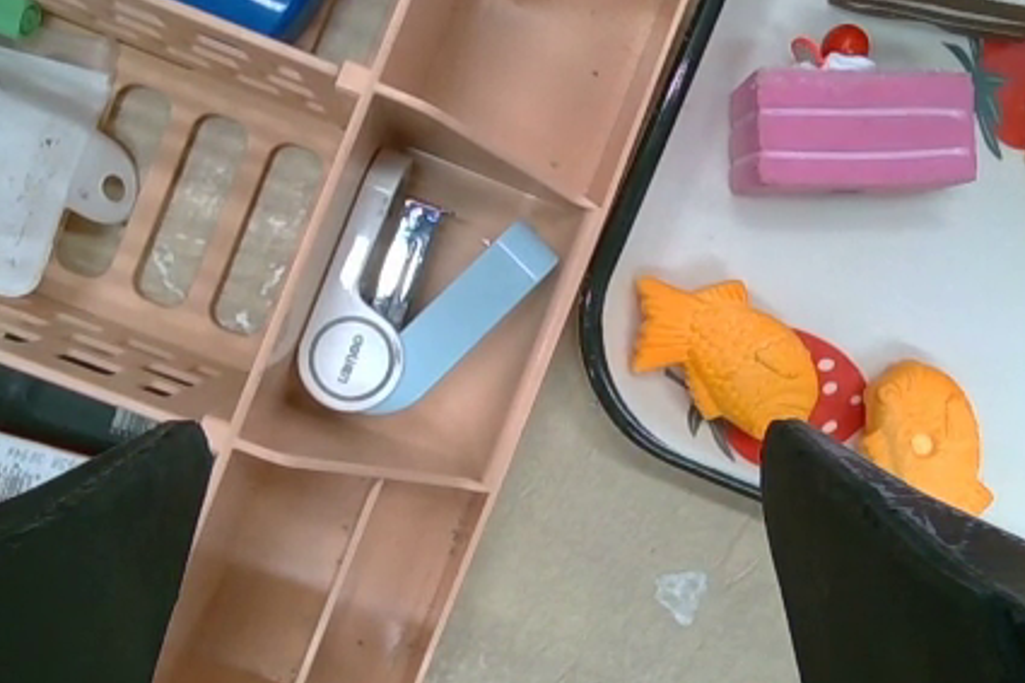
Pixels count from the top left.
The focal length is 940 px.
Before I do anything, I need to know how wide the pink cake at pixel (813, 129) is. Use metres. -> Somewhere near 0.034 metres.
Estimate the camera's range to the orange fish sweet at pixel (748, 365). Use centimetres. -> The orange fish sweet at pixel (748, 365) sits about 27.3 centimetres away.
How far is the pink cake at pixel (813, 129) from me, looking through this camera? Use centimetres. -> 26.5 centimetres or so.
